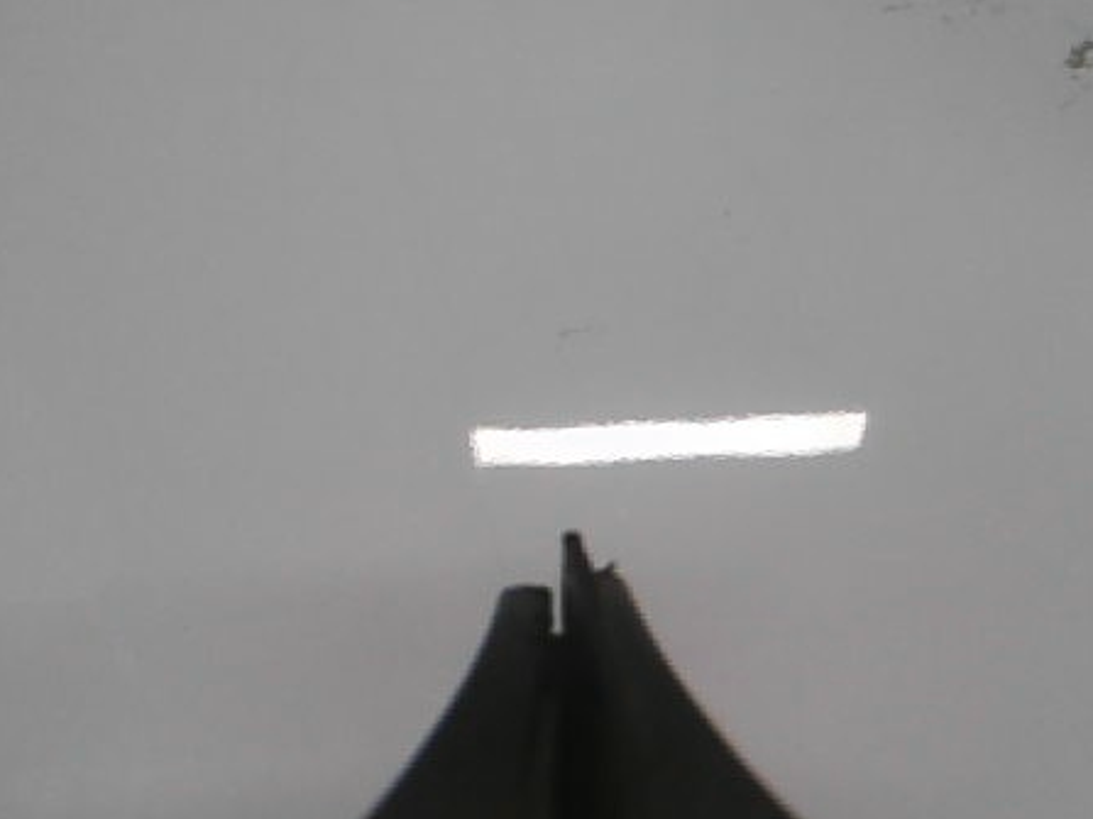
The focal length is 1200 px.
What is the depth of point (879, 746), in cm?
31.4
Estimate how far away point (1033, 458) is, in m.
0.324
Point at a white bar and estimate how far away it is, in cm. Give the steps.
Location: (795, 433)
Edge pixels: (473, 449), (864, 432)
Apparent size = √((864 - 473)² + (449 - 432)²) = 391 px
Physical size ≈ 10.6 cm
Distance = focal length × physical size / apparent size = 1200 × 10.6 / 391 = 32.5 cm
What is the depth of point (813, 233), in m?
0.334
